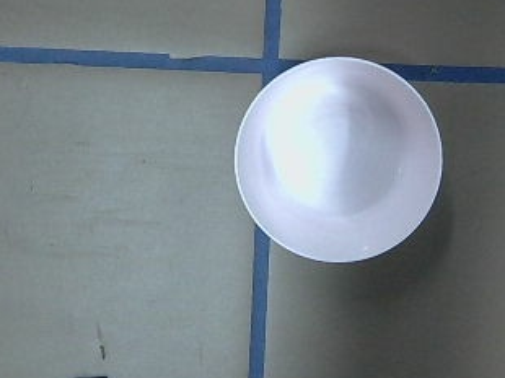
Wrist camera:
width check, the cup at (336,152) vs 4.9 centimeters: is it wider Yes
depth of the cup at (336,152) 47.0 centimeters
